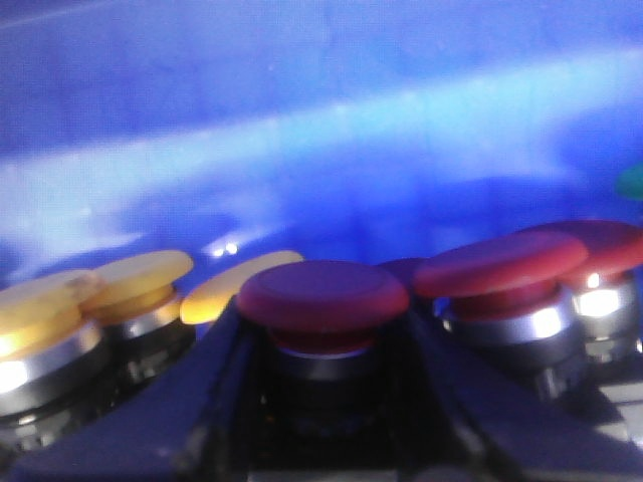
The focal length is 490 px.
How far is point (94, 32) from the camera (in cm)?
15.7
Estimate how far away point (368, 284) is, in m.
0.109
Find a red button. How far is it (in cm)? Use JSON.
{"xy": [319, 306], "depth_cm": 9.8}
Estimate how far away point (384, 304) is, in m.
0.102
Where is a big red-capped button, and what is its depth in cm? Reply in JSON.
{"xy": [498, 275], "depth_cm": 10.1}
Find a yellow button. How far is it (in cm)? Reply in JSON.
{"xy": [204, 305], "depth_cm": 13.2}
